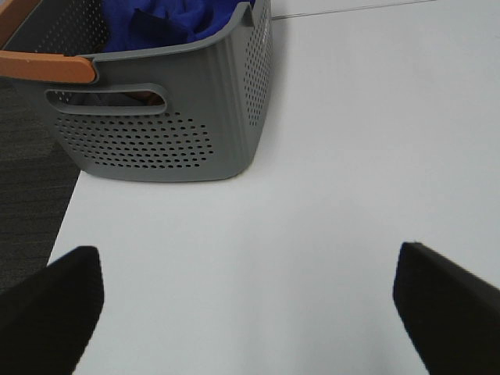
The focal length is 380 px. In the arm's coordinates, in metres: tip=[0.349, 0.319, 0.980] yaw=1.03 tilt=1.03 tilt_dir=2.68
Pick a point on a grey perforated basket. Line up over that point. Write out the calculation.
Grey perforated basket: at (156, 133)
Where the gripper would land: below the picture
Gap right in the picture ≈ -0.114 m
Gap up in the picture ≈ 0.228 m
Picture right, in the arm's axes = (cos(yaw), sin(yaw)) = (cos(1.03), sin(1.03)) = (0.515, 0.857)
Picture up, in the arm's axes = (-sin(yaw), cos(yaw)) = (-0.857, 0.515)
Move = gap right · picture right + gap up · picture up = -0.114 · (0.515, 0.857) + 0.228 · (-0.857, 0.515) = (-0.254, 0.020) m
Target = tip + move = (0.349, 0.319) + (-0.254, 0.020) = (0.095, 0.339) m
Distance to move = √((-0.254)² + 0.020²) = 0.255 m
Already lined up (within 0.02 m)? 0.255 ≥ 0.02, so no
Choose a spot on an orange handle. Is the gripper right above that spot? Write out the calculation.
Orange handle: at (47, 67)
Where the gripper would land: below the picture
Gap right in the picture ≈ -0.181 m
Gap up in the picture ≈ 0.225 m
Picture right, in the arm's axes = (cos(yaw), sin(yaw)) = (cos(1.03), sin(1.03)) = (0.515, 0.857)
Picture up, in the arm's axes = (-sin(yaw), cos(yaw)) = (-0.857, 0.515)
Move = gap right · picture right + gap up · picture up = -0.181 · (0.515, 0.857) + 0.225 · (-0.857, 0.515) = (-0.286, -0.039) m
Target = tip + move = (0.349, 0.319) + (-0.286, -0.039) = (0.063, 0.280) m
Distance to move = √((-0.286)² + (-0.039)²) = 0.289 m
Lined up (within 0.02 m)? 0.289 ≥ 0.02, so no
